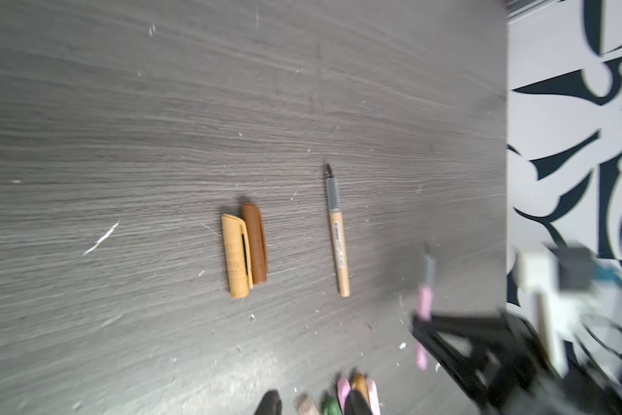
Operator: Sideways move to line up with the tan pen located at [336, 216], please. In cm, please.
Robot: right: 2.7
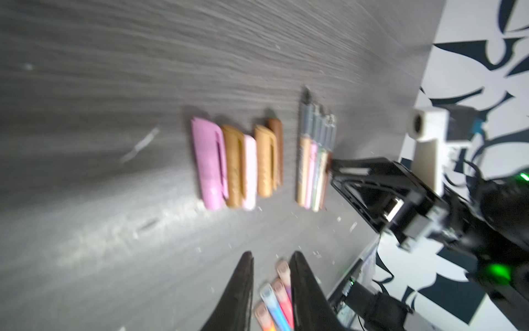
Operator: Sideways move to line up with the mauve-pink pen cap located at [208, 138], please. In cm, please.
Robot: left: 3.7
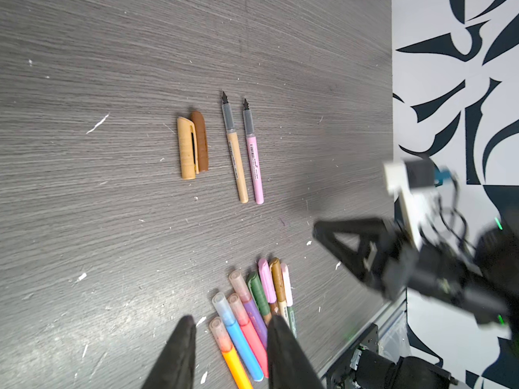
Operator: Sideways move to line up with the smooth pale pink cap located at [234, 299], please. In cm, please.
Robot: right: 0.8
